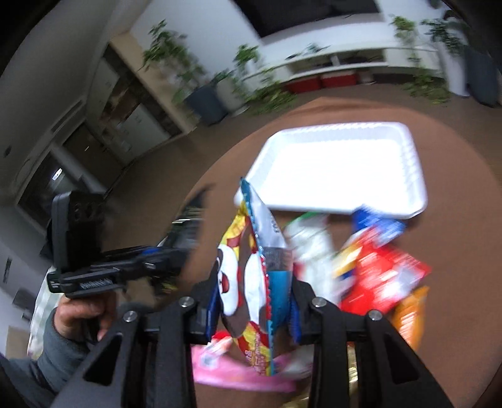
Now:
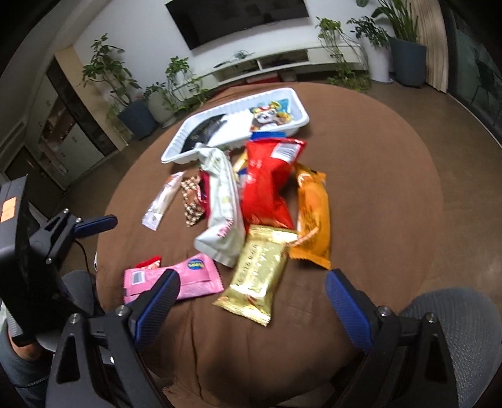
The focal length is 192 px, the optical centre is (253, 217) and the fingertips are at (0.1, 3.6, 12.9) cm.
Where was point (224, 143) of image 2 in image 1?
[322, 209]
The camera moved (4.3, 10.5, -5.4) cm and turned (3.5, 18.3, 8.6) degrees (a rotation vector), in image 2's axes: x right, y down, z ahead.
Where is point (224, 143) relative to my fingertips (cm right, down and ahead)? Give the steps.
Match in image 1: (322, 209)
Lens distortion: small
Corrected for the turn = (322, 209) rotated by (-3.5, -18.3, -8.6) degrees = (257, 216)
Shift in y = 216 - 143 = 73 px
Pixels from centre = 216 - 217 = -1 px
Depth = (focal length · move down - pixels from centre · move ahead) / shift = (192 · 10.5 - (-1) · (-5.4)) / 73 = (2016 - 5.4) / 73 = 2010.6 / 73 = 27.5 cm
Right of the camera ≈ -4.3 cm
Down from the camera ≈ -11.1 cm
From the fingertips = (right, down, depth) - fingertips = (-4.3, -11.1, 27.5) - (0.1, 3.6, 12.9) = (-4.4, -14.7, 14.6) cm
If I closed now, would that point be between the fingertips? no
